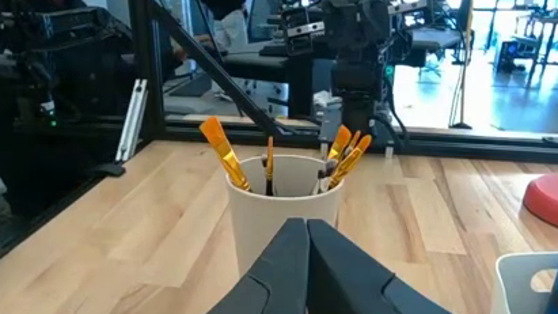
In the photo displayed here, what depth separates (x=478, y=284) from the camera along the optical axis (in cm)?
40.4

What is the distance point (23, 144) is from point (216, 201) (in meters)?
0.508

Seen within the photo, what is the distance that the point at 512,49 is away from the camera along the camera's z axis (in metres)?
4.668

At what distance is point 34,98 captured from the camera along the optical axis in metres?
0.790

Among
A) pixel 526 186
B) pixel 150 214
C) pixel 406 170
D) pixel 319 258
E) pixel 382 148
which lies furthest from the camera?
pixel 382 148

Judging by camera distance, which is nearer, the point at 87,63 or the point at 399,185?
the point at 399,185

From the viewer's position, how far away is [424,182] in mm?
630

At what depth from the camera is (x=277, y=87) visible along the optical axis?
4.510 feet

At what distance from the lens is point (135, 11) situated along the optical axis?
0.710 meters

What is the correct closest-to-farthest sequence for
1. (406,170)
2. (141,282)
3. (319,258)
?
(319,258)
(141,282)
(406,170)

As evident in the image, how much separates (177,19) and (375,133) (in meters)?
0.373

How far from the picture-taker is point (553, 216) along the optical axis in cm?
51.5

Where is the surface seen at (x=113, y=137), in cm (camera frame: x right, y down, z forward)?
(-30.1, -3.4, 79.5)

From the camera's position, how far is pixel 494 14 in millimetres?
4602

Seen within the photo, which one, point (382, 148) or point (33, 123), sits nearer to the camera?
point (382, 148)

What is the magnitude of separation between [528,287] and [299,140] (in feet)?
1.604

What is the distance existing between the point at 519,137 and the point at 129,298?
70.7 centimetres

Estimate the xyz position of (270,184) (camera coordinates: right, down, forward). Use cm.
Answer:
(-0.6, 2.0, 31.3)

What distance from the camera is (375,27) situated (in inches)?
20.91

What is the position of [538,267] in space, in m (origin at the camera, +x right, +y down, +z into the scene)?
(0.180, 0.076, 0.302)

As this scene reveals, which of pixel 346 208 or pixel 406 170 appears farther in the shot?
pixel 406 170

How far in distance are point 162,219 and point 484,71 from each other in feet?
16.298

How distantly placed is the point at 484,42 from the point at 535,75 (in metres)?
0.701
